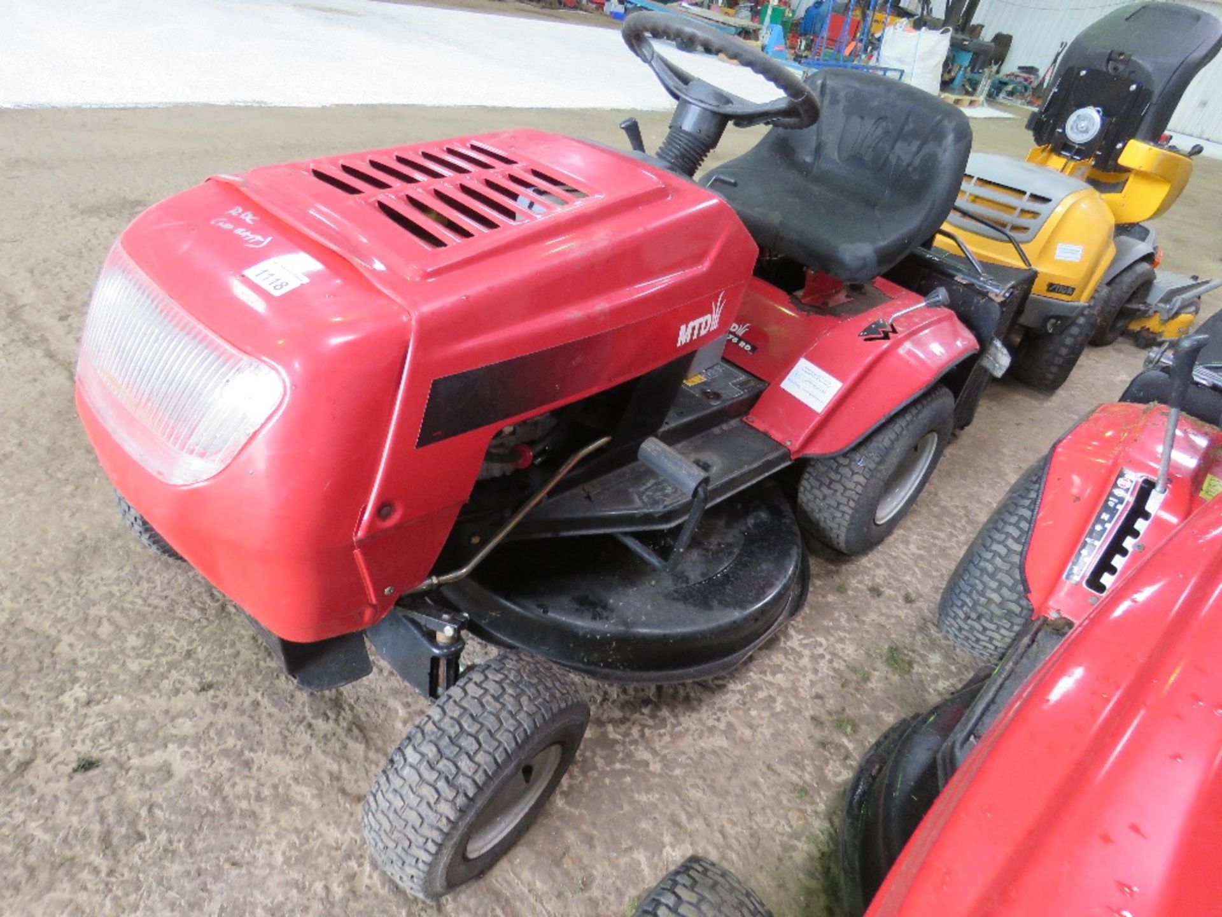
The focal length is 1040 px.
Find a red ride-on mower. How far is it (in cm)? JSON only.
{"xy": [539, 410], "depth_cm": 152.2}
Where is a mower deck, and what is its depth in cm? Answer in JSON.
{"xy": [644, 598], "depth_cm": 184.9}
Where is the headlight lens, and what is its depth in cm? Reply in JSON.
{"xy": [168, 379], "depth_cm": 136.8}
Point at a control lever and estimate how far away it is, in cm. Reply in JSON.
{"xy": [1178, 395], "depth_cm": 169.3}
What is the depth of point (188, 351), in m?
1.346
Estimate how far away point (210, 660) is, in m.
1.885
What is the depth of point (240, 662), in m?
1.892
